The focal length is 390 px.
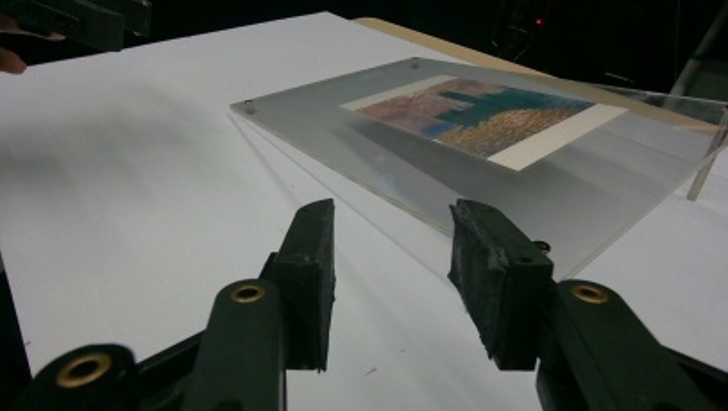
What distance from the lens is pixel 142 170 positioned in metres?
0.303

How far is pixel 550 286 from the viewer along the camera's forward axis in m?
0.074

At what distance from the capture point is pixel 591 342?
59mm

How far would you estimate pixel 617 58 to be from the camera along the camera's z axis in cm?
177.3

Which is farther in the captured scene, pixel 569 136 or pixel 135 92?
pixel 135 92

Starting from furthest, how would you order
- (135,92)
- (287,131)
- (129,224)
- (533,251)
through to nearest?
(135,92) > (287,131) > (129,224) > (533,251)

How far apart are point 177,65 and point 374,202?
0.347 m

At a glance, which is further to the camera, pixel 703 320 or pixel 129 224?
pixel 129 224

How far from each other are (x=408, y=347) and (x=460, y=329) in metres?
0.030

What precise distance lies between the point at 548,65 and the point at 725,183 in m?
1.784

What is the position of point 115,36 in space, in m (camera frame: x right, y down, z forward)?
(-0.153, -0.104, 0.236)

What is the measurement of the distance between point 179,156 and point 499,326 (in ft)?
1.017

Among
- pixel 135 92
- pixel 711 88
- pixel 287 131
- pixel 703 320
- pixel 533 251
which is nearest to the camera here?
pixel 533 251

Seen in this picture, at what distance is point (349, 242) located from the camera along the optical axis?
25.0 cm

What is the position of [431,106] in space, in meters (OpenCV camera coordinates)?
(0.055, -0.080, 0.315)

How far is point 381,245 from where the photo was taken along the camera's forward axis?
24.8cm

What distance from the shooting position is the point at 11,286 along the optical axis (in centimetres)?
21.5

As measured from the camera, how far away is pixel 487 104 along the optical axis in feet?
1.008

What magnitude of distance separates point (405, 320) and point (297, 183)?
5.52 inches

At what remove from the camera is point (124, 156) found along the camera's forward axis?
318 millimetres

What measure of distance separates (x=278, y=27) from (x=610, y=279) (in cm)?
56.1

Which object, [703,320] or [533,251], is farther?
[703,320]

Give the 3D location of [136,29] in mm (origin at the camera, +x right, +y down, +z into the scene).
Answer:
(-162, -125, 273)
